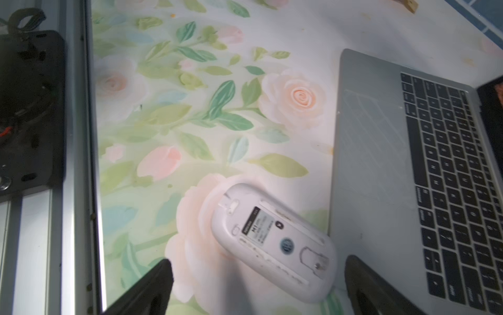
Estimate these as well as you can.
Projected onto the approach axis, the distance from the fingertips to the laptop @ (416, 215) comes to 86 millimeters.
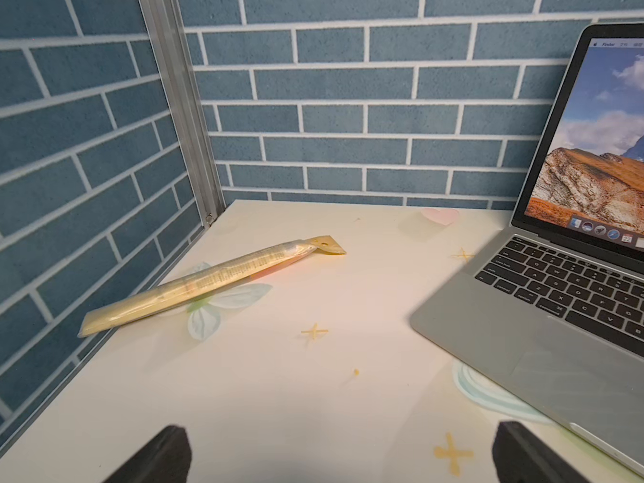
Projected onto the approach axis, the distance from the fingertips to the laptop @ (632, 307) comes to 175 millimeters.
